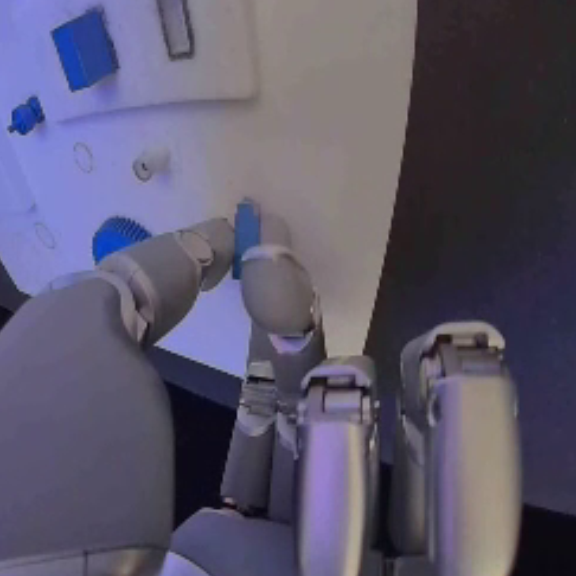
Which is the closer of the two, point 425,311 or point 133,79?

point 133,79

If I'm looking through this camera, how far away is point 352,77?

10.1cm

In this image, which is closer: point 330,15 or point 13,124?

point 330,15

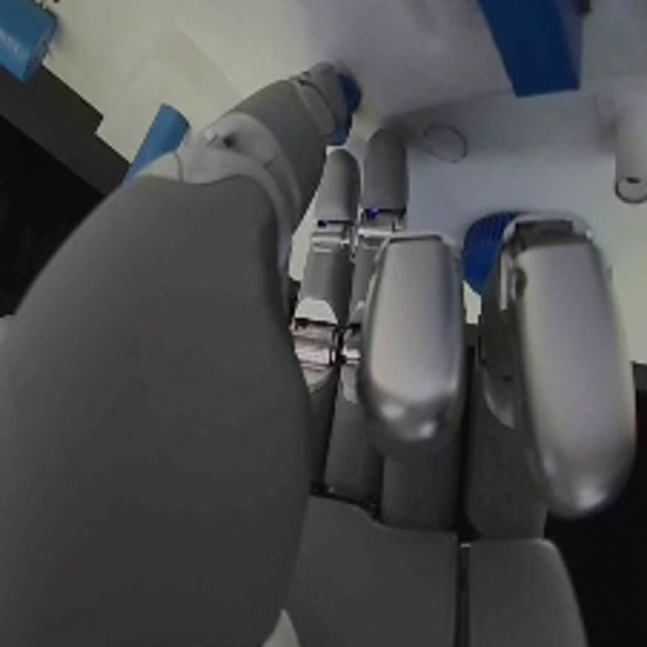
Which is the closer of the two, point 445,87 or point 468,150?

point 445,87

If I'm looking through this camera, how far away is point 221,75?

13.6cm

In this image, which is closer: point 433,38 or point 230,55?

point 433,38

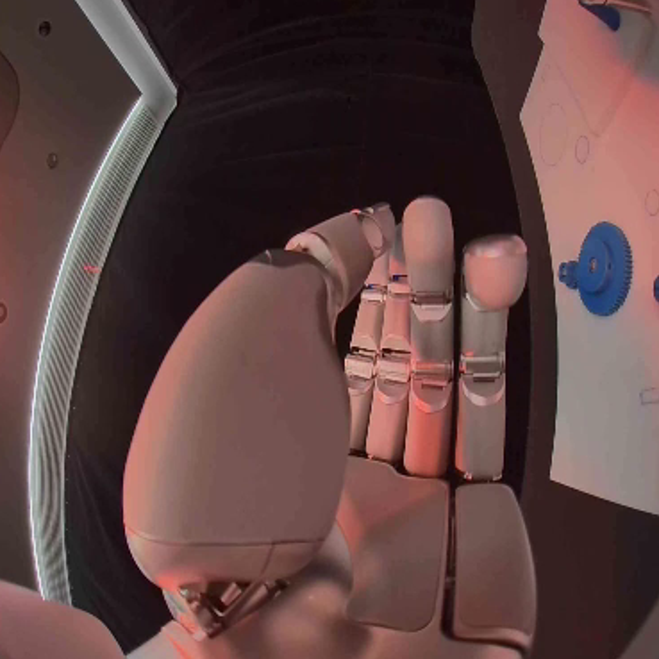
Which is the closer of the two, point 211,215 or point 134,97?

point 211,215

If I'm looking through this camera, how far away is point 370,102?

75.4cm

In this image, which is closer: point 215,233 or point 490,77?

point 490,77

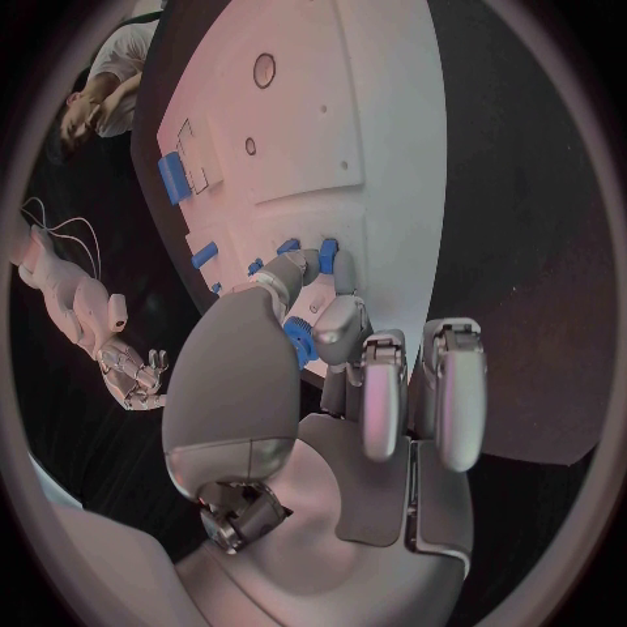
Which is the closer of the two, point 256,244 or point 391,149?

point 391,149

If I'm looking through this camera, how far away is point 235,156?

12.8cm

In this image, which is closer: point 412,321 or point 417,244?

point 417,244

